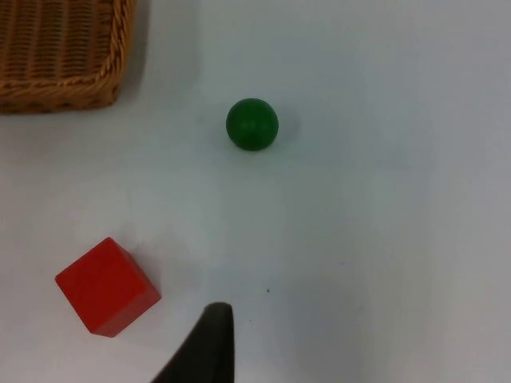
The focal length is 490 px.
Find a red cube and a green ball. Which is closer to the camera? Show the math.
Red cube: pixel (105, 286), depth ≈ 33.8 cm
Green ball: pixel (252, 121), depth ≈ 39.2 cm
Comparison: 33.8 < 39.2
Closer: red cube
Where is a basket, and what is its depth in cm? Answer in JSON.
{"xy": [65, 48], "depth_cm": 43.9}
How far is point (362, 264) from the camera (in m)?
0.39
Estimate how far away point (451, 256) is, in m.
0.39
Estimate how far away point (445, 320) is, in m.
0.37
